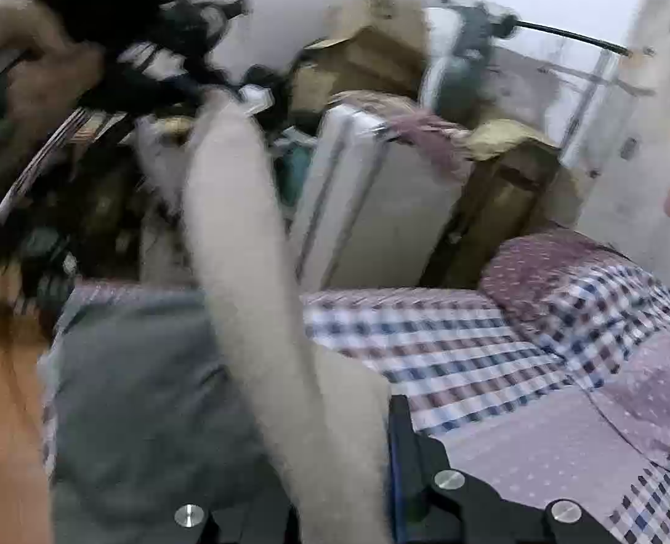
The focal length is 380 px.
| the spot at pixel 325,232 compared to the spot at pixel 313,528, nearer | The spot at pixel 313,528. |
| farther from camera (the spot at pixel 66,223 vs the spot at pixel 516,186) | The spot at pixel 516,186. |
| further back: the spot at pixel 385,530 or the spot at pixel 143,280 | The spot at pixel 143,280. |
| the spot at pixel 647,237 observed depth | 941 millimetres. |
